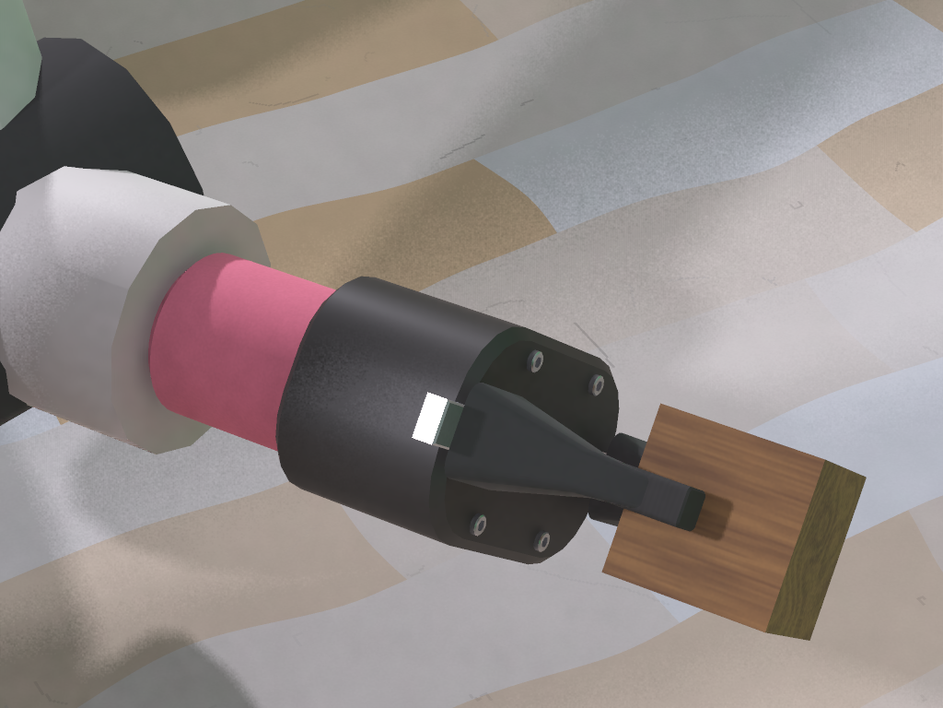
**Question:** What's nearer the camera in this picture, the cube at [741, 526] or the spot at pixel [663, 367]? Reply in plain English.
**Answer:** Of the cube at [741, 526] and the spot at pixel [663, 367], the camera is closer to the cube at [741, 526].

**Question:** How far back from the spot at pixel [713, 595] is the spot at pixel [375, 526] along the optical axis, in cm? Reply in plain English.
**Answer:** The spot at pixel [375, 526] is more remote from the camera than the spot at pixel [713, 595] by 18.4 cm.

**Question:** How far away from the viewer does the spot at pixel [596, 526] sit, in cm? Reply in plain English.
**Answer:** From where the picture was taken, the spot at pixel [596, 526] is about 79.6 cm away.

**Question:** From where the camera stands, is the spot at pixel [728, 32] or the spot at pixel [67, 598] closer? Reply in plain English.
**Answer:** Comparing the spot at pixel [728, 32] with the spot at pixel [67, 598], the nearer to the camera is the spot at pixel [67, 598].

**Question:** Find the depth of the spot at pixel [347, 346]. Answer in cm. Reply in plain English.
**Answer:** The estimated depth of the spot at pixel [347, 346] from the camera is 63.5 cm.

**Question:** Let me check the distance from the cube at [741, 526] to the spot at pixel [375, 526]. Answer in cm. Reply in plain English.
**Answer:** The Euclidean distance from the cube at [741, 526] to the spot at pixel [375, 526] measures 20.3 cm.

